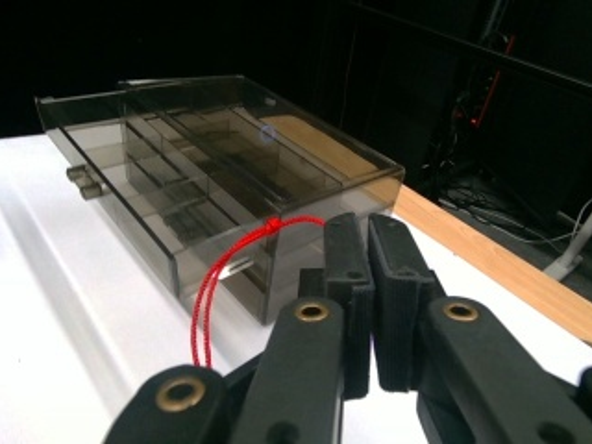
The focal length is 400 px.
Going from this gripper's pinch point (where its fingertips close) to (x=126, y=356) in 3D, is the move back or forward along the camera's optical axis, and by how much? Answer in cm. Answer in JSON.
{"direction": "forward", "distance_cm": 15.8}

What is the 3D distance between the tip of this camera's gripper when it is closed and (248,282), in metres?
0.197

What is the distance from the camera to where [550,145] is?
156.7 cm

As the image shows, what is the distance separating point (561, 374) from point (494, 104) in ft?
5.893

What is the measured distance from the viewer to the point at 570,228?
1595mm

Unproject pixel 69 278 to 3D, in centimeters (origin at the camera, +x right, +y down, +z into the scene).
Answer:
(-17.0, 4.3, 31.6)

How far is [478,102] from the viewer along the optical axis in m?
1.839

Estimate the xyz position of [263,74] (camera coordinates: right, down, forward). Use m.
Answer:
(-0.106, -0.497, 1.370)

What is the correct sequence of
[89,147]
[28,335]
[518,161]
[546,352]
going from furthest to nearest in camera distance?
[518,161]
[89,147]
[546,352]
[28,335]

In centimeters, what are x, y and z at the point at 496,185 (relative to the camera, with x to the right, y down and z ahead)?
(105.0, -18.9, 201.9)

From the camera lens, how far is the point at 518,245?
166.8 centimetres

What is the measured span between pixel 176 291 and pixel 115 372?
81mm

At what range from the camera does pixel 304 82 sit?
147.0 cm

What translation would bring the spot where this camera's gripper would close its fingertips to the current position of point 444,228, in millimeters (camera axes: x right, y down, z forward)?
(163, 1, 365)

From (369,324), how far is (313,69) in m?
1.459

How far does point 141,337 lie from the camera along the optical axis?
28.2 centimetres

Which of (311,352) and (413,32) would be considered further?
(413,32)

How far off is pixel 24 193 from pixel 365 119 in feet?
4.424

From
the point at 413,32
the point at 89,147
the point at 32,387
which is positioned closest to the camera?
the point at 32,387

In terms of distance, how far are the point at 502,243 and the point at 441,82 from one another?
727mm

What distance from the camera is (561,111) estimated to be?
151.1 cm

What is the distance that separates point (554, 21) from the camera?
1511 millimetres

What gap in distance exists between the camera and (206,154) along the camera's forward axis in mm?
293

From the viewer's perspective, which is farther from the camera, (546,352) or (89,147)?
(89,147)

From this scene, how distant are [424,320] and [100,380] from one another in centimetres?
24.5

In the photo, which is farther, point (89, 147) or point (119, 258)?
point (89, 147)

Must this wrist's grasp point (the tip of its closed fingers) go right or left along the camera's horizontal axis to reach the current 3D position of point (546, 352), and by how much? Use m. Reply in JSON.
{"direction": "right", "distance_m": 0.189}
